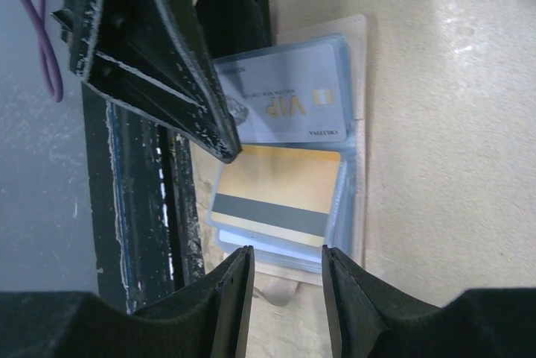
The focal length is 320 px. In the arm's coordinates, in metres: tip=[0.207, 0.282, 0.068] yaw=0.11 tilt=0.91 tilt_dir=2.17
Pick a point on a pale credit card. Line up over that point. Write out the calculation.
Pale credit card: pixel (281, 83)
Spot straight below the gripper: (337, 244)
Offset right in the image ≈ -0.024 m
Offset up in the image ≈ 0.096 m
Image right, in the arm's axes = (cos(yaw), sin(yaw)) = (cos(0.11), sin(0.11)) = (0.994, 0.110)
Image up, in the arm's axes = (-sin(yaw), cos(yaw)) = (-0.110, 0.994)
Move = offset right × image right + offset up × image up = -0.024 × (0.994, 0.110) + 0.096 × (-0.110, 0.994) = (-0.034, 0.093) m
New position = tip + move = (0.207, 0.282) + (-0.034, 0.093) = (0.173, 0.375) m
Length of the move = √((-0.034)² + 0.093²) = 0.099 m
Lined up already (within 0.02 m)? 0.099 ≥ 0.02, so no
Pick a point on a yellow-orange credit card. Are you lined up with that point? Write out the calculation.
Yellow-orange credit card: pixel (274, 194)
Spot straight below the gripper: (337, 244)
Offset right in the image ≈ -0.033 m
Offset up in the image ≈ 0.031 m
Image right, in the arm's axes = (cos(yaw), sin(yaw)) = (cos(0.11), sin(0.11)) = (0.994, 0.110)
Image up, in the arm's axes = (-sin(yaw), cos(yaw)) = (-0.110, 0.994)
Move = offset right × image right + offset up × image up = -0.033 × (0.994, 0.110) + 0.031 × (-0.110, 0.994) = (-0.036, 0.027) m
New position = tip + move = (0.207, 0.282) + (-0.036, 0.027) = (0.171, 0.309) m
Length of the move = √((-0.036)² + 0.027²) = 0.045 m
Lined up (within 0.02 m)? 0.045 ≥ 0.02, so no
